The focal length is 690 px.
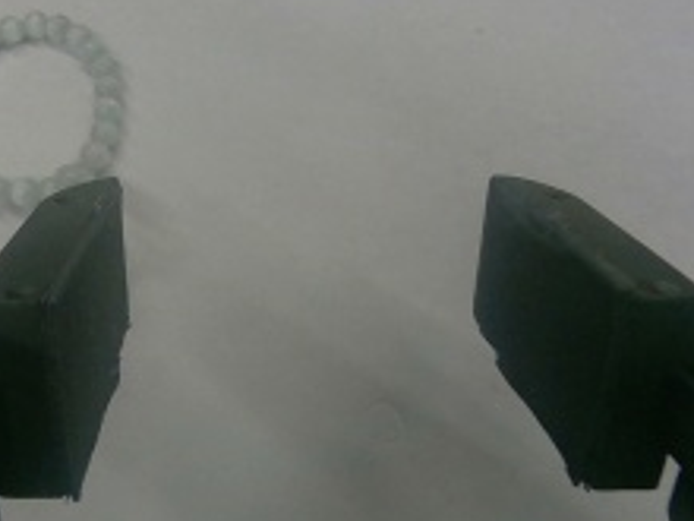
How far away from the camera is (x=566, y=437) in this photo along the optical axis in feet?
0.279

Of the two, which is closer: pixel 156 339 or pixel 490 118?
pixel 156 339

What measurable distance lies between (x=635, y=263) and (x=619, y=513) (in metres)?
0.056

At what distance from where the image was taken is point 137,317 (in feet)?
0.402

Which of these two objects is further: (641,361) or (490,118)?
(490,118)

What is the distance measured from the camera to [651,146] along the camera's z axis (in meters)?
0.149

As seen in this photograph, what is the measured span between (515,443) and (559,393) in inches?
1.50

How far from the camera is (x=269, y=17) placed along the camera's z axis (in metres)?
0.155

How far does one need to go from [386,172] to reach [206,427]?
0.201ft

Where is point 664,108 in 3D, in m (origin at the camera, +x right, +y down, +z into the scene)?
(0.066, -0.032, 0.154)

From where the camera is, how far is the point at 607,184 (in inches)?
5.69

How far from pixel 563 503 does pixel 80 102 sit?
4.67 inches

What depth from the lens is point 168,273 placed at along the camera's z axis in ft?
0.416

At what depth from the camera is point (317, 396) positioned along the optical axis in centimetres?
12.1

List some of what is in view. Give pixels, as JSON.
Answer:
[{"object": "bracelet", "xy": [26, 108]}]

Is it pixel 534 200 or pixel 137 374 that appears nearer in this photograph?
pixel 534 200

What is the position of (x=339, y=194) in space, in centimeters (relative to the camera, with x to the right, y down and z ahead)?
(-0.2, -1.3, 13.7)

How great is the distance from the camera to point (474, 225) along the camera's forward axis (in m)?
0.137
